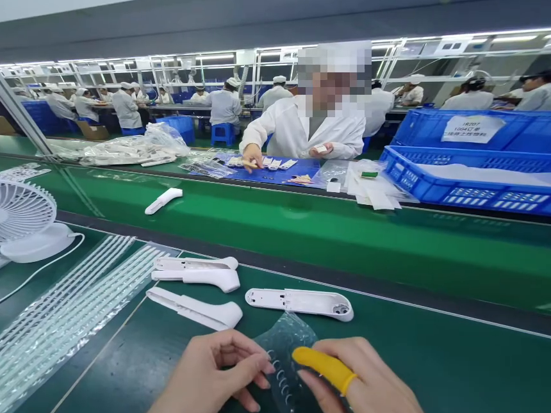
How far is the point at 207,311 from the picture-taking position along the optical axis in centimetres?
26.9

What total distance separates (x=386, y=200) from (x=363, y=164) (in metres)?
0.25

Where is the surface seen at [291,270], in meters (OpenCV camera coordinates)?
(0.022, 0.147, 0.371)

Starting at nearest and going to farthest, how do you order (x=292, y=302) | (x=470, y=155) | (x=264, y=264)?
(x=292, y=302), (x=264, y=264), (x=470, y=155)

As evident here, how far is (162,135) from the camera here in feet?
2.31

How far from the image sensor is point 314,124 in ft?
2.96

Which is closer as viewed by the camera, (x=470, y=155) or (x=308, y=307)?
(x=308, y=307)

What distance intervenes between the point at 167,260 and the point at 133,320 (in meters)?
0.11

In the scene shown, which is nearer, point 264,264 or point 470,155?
point 264,264

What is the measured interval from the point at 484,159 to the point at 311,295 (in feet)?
3.30

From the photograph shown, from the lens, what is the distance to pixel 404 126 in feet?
5.64

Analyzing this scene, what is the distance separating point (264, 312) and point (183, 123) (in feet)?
11.28

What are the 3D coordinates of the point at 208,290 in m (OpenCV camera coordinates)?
(-0.109, 0.178, 0.316)

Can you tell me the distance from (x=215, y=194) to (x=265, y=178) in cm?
20.6

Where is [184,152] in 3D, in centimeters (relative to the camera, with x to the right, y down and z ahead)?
(-42.3, -33.7, 83.6)

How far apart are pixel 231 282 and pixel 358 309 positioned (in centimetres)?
19.5

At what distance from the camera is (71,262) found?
0.31m

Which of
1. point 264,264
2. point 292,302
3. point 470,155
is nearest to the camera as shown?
point 292,302

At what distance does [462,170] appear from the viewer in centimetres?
89.8

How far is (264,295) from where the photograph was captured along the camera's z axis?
1.030ft

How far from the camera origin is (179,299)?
27.3cm

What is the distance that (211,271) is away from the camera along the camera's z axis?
31.8 centimetres
